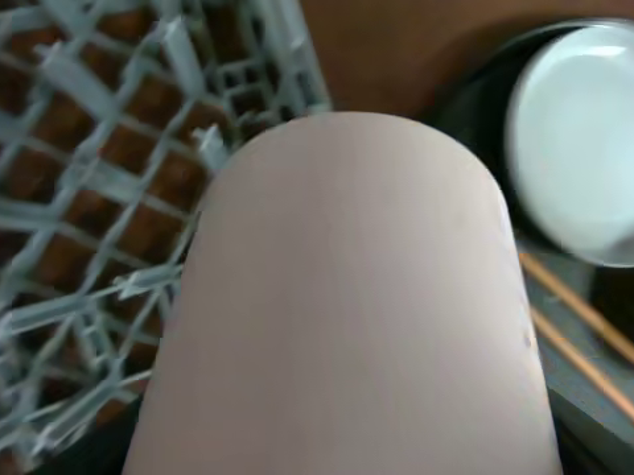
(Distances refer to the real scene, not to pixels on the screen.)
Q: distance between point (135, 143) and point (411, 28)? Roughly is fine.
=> roughly 8 inches
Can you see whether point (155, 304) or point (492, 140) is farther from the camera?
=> point (492, 140)
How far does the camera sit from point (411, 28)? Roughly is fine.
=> roughly 13 inches
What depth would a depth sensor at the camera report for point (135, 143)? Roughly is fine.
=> roughly 11 inches
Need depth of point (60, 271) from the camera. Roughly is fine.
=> roughly 11 inches
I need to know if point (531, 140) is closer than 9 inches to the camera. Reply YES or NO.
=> NO
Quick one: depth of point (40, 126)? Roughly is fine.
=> roughly 11 inches
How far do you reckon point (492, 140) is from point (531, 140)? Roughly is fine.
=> roughly 1 inch
